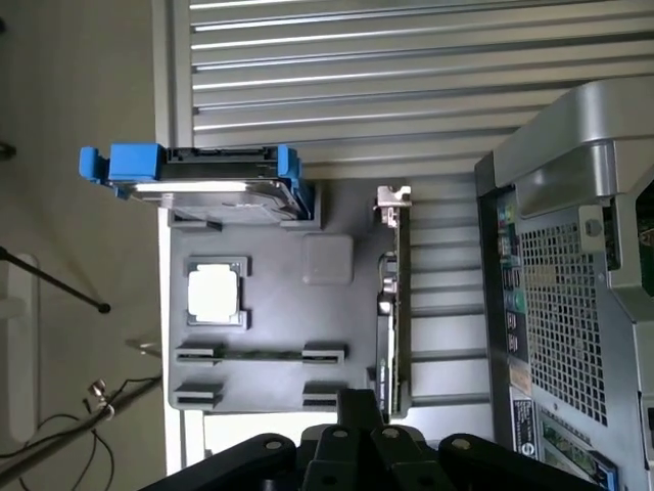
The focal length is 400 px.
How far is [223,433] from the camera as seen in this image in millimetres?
366

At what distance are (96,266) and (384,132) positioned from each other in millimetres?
1184

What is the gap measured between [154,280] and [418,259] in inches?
42.15

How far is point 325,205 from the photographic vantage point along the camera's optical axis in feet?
1.192

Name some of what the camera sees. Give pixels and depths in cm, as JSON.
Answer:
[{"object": "gpu", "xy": [393, 308], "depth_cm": 27.9}, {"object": "square processor", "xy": [216, 293], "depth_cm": 34.9}, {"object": "case", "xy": [567, 308], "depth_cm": 24.4}]

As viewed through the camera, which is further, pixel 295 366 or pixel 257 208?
pixel 295 366

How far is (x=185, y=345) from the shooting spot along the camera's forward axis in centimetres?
35.3

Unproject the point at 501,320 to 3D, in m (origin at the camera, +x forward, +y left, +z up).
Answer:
(0.339, -0.148, -0.060)

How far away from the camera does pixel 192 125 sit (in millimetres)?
380

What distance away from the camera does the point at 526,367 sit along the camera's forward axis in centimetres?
30.4

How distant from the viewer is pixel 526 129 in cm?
25.1

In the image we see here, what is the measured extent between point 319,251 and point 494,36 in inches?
11.56

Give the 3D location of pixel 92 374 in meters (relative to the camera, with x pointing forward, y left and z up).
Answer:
(1.241, 0.728, -0.388)

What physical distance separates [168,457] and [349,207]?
28.2 cm

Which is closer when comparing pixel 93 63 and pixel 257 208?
pixel 257 208

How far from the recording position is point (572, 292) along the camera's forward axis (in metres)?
0.236

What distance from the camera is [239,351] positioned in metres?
0.359

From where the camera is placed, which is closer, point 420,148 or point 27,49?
point 420,148
